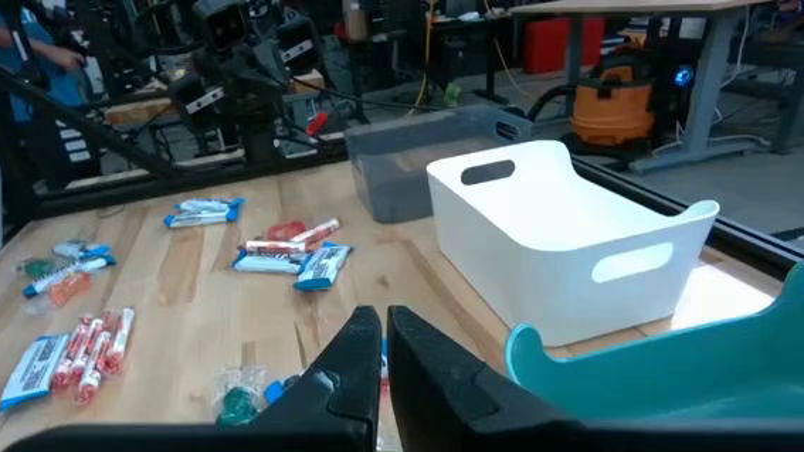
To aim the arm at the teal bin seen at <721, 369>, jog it 19.1 centimeters right and 9.0 centimeters down.
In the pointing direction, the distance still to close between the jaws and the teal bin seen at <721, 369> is 11.4 centimeters.
